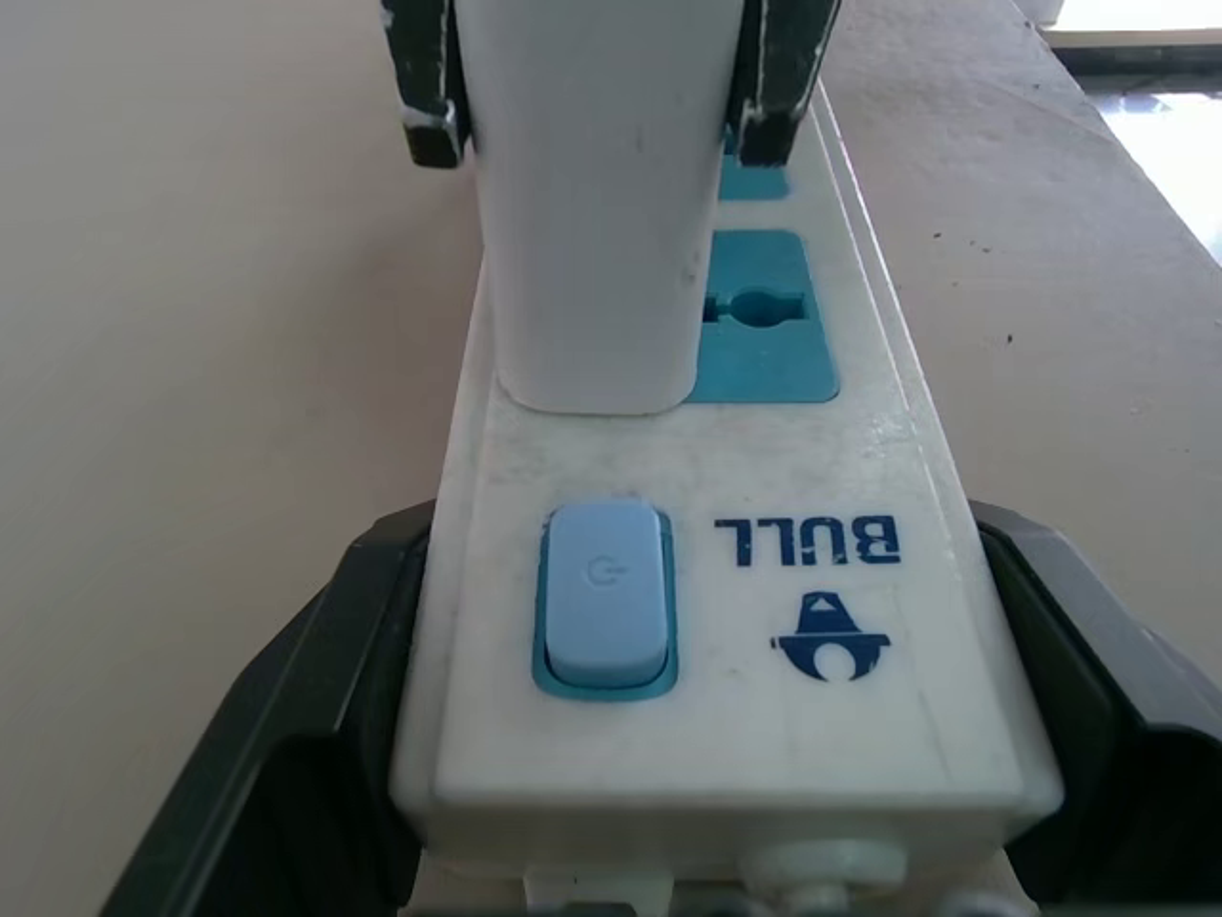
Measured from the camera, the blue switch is 7 cm away.
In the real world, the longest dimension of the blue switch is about 2 cm.
